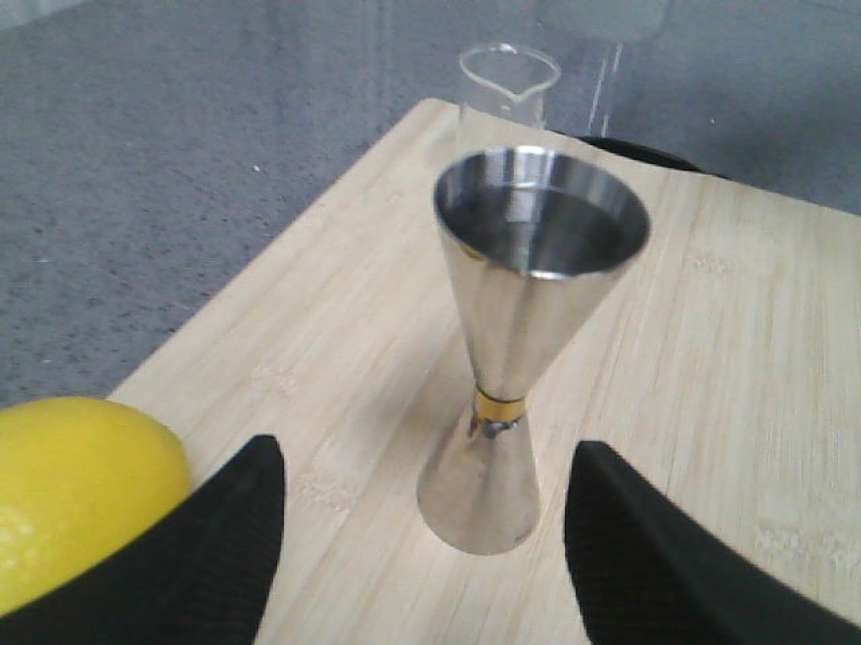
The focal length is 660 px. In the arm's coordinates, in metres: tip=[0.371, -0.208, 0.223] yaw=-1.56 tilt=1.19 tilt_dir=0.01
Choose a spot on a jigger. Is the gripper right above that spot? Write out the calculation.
Jigger: pixel (542, 229)
Where the gripper would land: below the picture
Offset right in the picture ≈ 0.027 m
Offset up in the picture ≈ 0.066 m
Picture right, in the arm's axes = (cos(yaw), sin(yaw)) = (cos(-1.56), sin(-1.56)) = (0.011, -1.000)
Picture up, in the arm's axes = (-sin(yaw), cos(yaw)) = (1.000, 0.011)
Move = offset right * picture right + offset up * picture up = 0.027 * (0.011, -1.000) + 0.066 * (1.000, 0.011) = (0.066, -0.026) m
Target = tip + move = (0.371, -0.208) + (0.066, -0.026) = (0.437, -0.234) m
Distance to move = sqrt(0.066^2 + (-0.026)^2) = 0.071 m
Lined up (within 0.02 m)? 0.071 >= 0.02, so no
